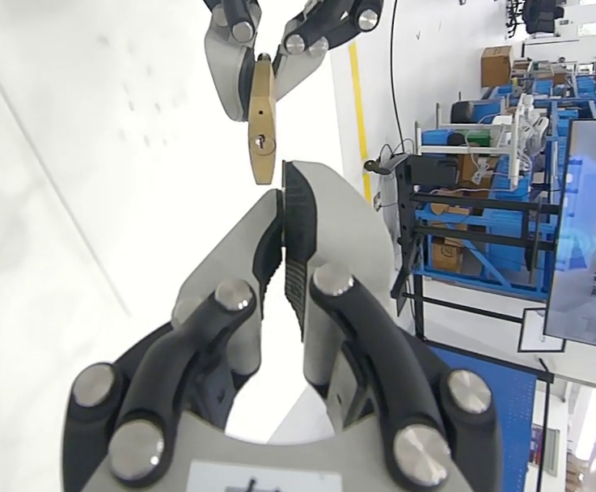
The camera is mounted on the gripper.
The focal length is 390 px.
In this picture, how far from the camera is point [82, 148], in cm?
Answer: 25.5 centimeters
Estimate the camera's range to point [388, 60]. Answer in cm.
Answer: 264.9 centimeters
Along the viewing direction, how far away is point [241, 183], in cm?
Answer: 40.1 centimeters
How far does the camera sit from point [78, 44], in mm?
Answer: 233 millimeters
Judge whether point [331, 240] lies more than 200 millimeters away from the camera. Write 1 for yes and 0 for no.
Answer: 0
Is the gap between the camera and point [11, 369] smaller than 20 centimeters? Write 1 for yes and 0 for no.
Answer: 0
